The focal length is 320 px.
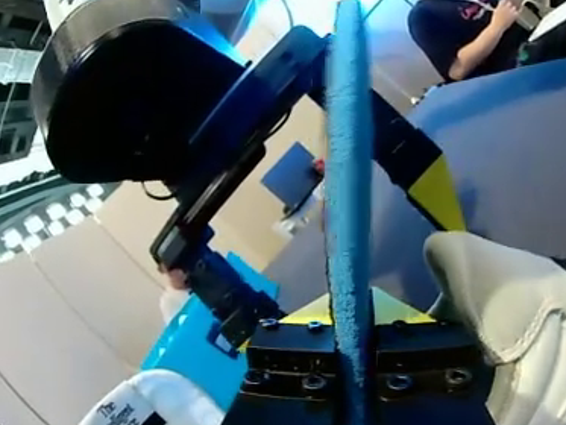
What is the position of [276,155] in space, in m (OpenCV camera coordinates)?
(-0.051, -0.428, 2.420)

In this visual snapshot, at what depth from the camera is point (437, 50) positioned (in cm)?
102.9

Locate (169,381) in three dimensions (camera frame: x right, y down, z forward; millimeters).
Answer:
(-57, 80, 130)

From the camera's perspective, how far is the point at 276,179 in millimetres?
1739

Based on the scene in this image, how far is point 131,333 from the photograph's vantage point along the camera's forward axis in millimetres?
1916

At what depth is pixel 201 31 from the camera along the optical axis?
0.101 meters

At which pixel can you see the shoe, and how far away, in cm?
(531, 346), 6.3 cm

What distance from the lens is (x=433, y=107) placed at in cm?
68.5

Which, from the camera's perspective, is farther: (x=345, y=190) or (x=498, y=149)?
(x=498, y=149)

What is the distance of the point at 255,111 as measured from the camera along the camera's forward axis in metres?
0.123

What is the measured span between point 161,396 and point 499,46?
4.374 feet

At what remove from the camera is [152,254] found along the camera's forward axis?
0.527 ft

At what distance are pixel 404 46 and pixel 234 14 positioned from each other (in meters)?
1.778

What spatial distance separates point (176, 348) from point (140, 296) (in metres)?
2.104

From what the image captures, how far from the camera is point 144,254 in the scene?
2445 mm

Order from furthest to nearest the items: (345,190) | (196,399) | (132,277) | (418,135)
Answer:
1. (132,277)
2. (196,399)
3. (418,135)
4. (345,190)

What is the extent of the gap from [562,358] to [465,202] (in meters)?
0.283

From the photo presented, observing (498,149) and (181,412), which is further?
(498,149)
